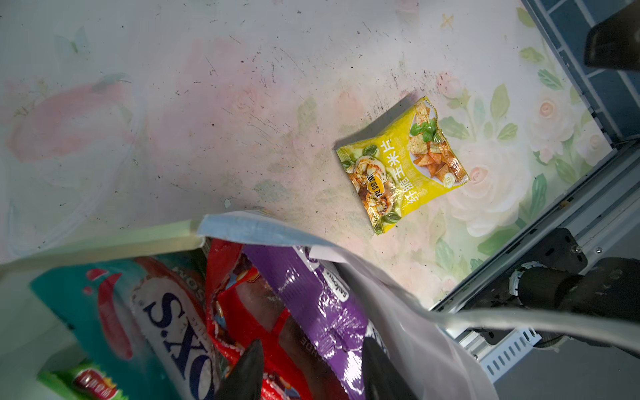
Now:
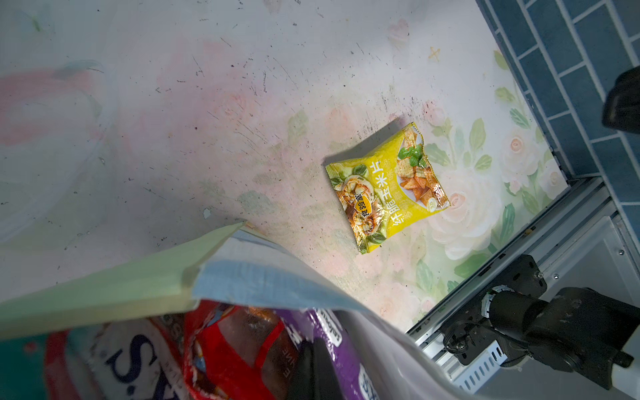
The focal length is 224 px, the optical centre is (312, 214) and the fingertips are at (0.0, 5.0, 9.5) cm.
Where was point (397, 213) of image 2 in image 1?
[411, 191]
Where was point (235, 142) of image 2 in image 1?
[249, 135]
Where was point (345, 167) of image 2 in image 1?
[355, 149]
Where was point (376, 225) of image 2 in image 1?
[390, 204]
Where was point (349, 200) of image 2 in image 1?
[361, 182]
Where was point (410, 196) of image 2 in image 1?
[424, 172]
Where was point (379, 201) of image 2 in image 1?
[392, 180]
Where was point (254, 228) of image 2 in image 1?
[270, 214]
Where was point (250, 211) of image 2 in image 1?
[266, 199]
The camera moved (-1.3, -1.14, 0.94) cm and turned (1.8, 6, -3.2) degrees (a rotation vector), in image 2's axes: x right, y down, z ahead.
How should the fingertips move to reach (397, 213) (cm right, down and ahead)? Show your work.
Same point in image 1: (411, 191)
Lens distortion: small
Corrected for the turn = (411, 191) rotated by (-1.8, -6, 3.2) degrees = (385, 204)
Parallax in x = 385 - 397 = -12 px
Pixels from centre = 385 - 312 = 73 px
Depth = (focal length * move right - pixels from centre * move ahead) / parallax = (224 * (-1.3) - 73 * 0.94) / (-12) = (-291.2 - 68.62) / (-12) = -359.82 / (-12) = 30.0 cm
Right of the camera = (x - centre x) * depth / focal length = (397 - 312) * 30.0 / 224 = 11.4 cm
Down from the camera = (y - centre y) * depth / focal length = (213 - 214) * 30.0 / 224 = -0.1 cm
Offset = (right, down, depth) - fingertips = (11.4, -0.1, 30.0) - (0.0, 5.0, 9.5) = (11.4, -5.1, 20.5) cm
Would the fingertips close on that exact spot? no
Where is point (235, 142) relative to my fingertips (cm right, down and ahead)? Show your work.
Same point in image 1: (249, 135)
Lens distortion: small
Corrected for the turn = (249, 135) rotated by (-1.8, -6, 3.2) degrees = (228, 136)
Parallax in x = 228 - 235 = -7 px, too small to triangulate
Depth: about 29.8 cm
Right of the camera: about -10.3 cm
Down from the camera: about -8.9 cm
Offset = (right, down, depth) - fingertips = (-10.3, -8.9, 29.8) - (0.0, 5.0, 9.5) = (-10.3, -13.9, 20.3) cm
Would the fingertips close on that exact spot? no
